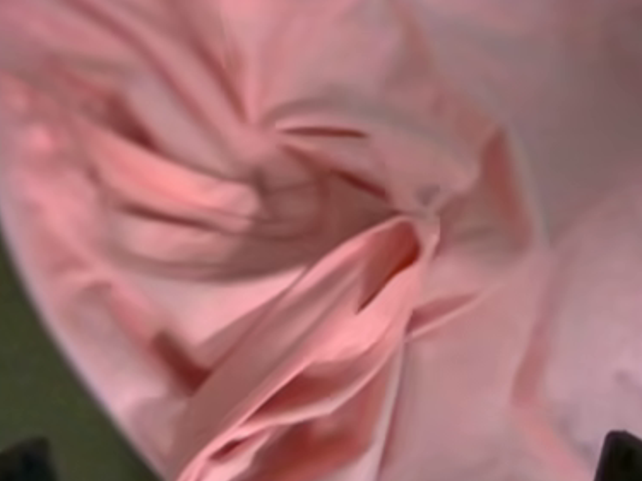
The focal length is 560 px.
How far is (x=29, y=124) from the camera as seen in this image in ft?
0.69

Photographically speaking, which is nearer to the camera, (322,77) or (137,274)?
(137,274)

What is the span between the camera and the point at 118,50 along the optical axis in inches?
8.82

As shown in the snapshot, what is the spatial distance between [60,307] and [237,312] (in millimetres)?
66

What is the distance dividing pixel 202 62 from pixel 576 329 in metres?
0.22

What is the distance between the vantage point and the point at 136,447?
0.21 meters

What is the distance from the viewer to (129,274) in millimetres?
215

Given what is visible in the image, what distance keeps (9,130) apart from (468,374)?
0.703ft

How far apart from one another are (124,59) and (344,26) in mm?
97

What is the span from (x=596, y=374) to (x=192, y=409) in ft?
0.65

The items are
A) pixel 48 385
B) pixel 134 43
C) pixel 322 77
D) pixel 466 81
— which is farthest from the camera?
pixel 466 81

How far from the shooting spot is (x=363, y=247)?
243 millimetres

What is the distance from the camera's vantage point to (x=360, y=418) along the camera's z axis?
0.772 feet

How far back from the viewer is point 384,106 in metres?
0.26

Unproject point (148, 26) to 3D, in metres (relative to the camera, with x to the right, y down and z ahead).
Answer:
(-0.069, -0.086, 0.228)

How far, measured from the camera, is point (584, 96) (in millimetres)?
291

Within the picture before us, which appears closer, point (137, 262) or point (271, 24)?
point (137, 262)

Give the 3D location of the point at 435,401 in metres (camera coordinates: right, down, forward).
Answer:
(0.052, 0.073, 0.247)

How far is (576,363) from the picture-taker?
0.889 ft

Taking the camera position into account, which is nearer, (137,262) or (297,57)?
(137,262)

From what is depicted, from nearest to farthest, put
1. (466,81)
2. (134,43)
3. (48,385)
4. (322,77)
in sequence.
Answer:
(48,385) < (134,43) < (322,77) < (466,81)

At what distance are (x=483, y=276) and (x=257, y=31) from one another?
150 millimetres

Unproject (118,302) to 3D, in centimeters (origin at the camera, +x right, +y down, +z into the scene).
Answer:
(-7.7, 2.4, 21.3)
